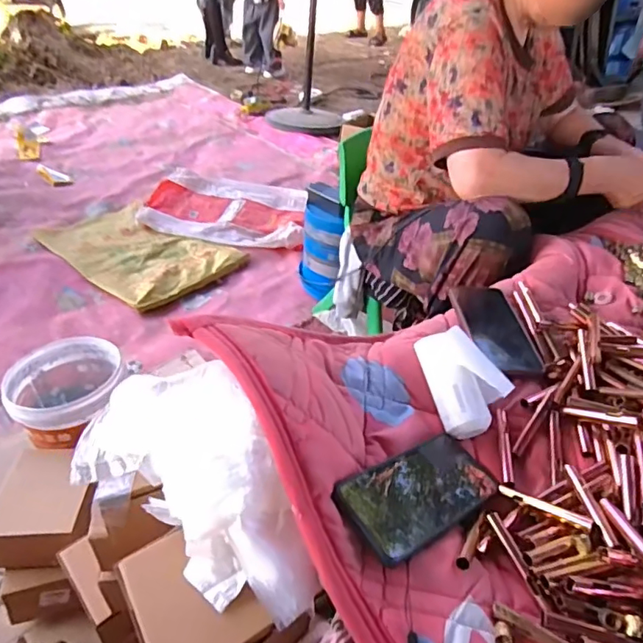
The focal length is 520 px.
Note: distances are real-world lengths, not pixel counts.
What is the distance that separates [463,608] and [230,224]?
1.60m

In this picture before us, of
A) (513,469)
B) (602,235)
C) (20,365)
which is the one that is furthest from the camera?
(20,365)

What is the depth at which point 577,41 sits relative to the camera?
2161 mm

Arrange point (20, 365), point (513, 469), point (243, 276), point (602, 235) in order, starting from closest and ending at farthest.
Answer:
point (513, 469) → point (602, 235) → point (20, 365) → point (243, 276)

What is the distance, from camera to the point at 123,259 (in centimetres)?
160.4

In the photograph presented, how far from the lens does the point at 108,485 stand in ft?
1.77

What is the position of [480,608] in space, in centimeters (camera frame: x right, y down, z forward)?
(11.7, 21.1, 38.4)

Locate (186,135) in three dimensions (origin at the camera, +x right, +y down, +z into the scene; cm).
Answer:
(-64.2, -88.3, 248.2)

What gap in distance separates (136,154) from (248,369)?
6.783 ft

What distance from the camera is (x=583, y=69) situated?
7.312ft

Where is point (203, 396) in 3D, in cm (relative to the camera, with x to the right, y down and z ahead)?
(-10.0, 6.3, 44.2)

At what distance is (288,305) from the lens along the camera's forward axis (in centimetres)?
151.4

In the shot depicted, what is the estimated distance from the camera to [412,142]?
990mm

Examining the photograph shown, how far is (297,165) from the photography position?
2.29 meters

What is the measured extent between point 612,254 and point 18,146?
2.32 meters

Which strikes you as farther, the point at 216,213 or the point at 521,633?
the point at 216,213

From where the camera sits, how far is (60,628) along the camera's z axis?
0.77m

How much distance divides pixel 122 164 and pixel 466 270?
70.30 inches

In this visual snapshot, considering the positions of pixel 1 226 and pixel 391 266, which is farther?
pixel 1 226

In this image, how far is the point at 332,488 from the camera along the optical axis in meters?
0.41

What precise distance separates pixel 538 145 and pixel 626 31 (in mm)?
1656

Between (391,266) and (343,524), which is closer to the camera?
(343,524)

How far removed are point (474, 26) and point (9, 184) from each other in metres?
1.78
